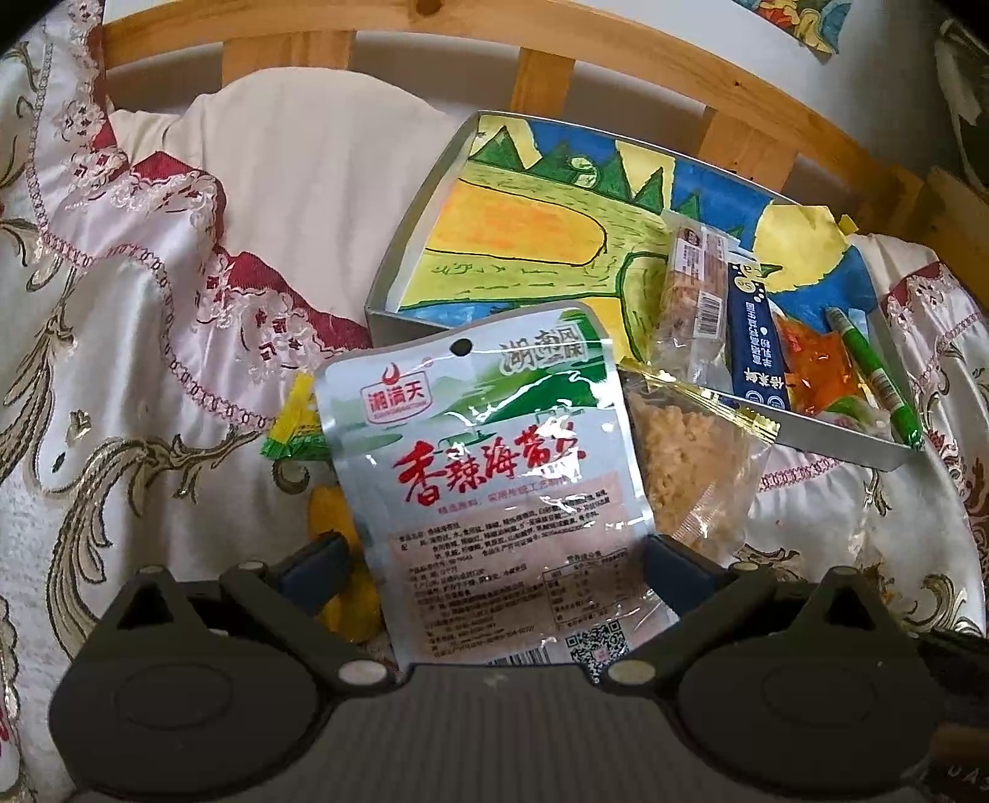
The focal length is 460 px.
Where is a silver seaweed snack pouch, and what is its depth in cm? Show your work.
Pixel: (488, 482)
Edges: (453, 331), (536, 647)
Size in the image = sqrt((536 - 453)**2 + (647 - 331)**2) = 327 px
Actual size ~ 10.6 cm
Distance = focal length * actual size / size in the image = 460 * 10.6 / 327 = 14.9 cm
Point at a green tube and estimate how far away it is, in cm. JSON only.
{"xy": [872, 370], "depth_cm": 23.0}
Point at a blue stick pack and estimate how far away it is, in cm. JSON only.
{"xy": [753, 333], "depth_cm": 25.0}
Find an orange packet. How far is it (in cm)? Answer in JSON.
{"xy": [810, 365], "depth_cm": 24.3}
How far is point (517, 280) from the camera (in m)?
0.259
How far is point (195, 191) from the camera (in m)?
0.177
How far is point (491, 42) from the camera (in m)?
0.274
